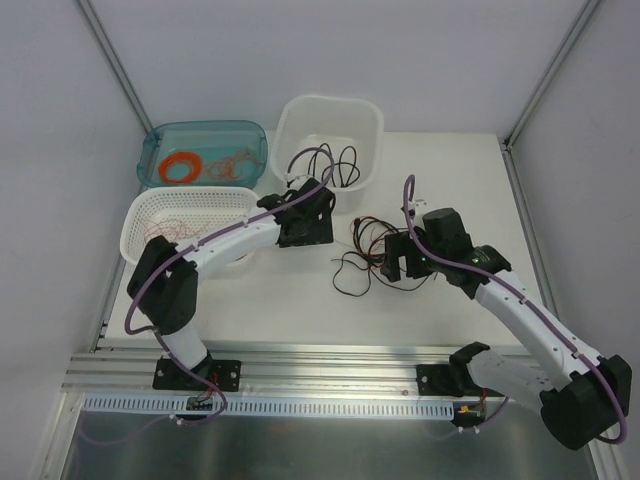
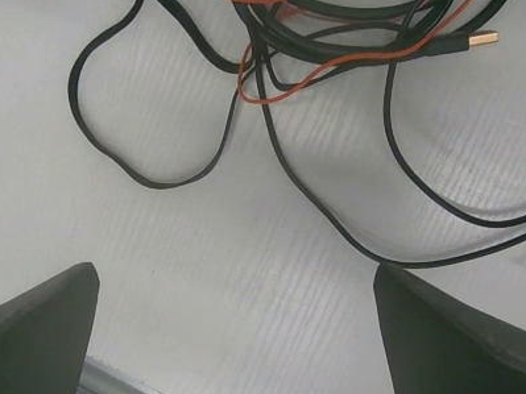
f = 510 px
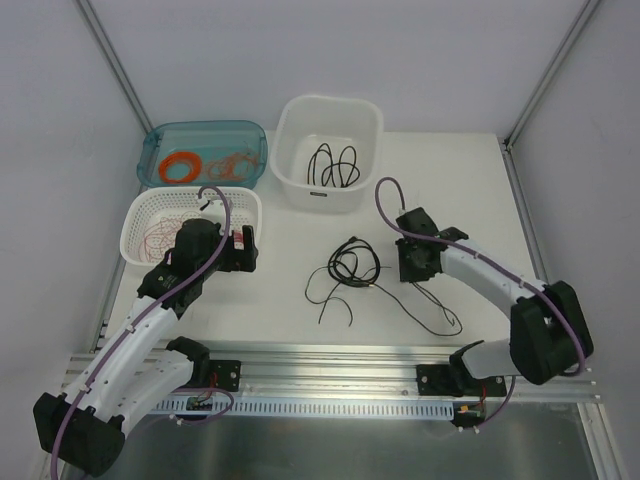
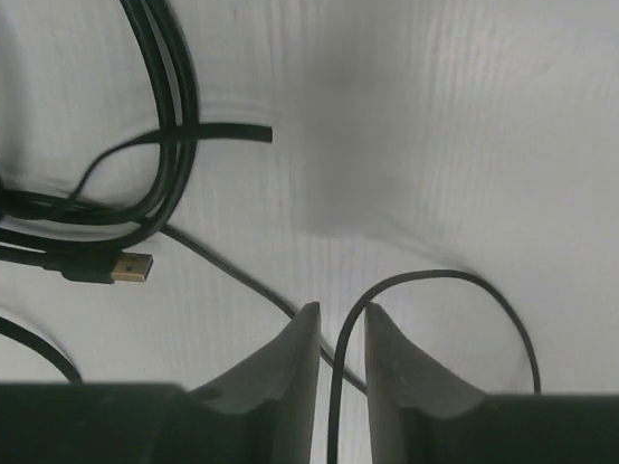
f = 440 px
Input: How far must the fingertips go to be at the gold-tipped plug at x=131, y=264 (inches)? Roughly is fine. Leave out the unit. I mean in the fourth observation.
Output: 3
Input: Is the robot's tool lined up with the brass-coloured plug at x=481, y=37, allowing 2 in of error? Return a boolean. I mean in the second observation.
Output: False
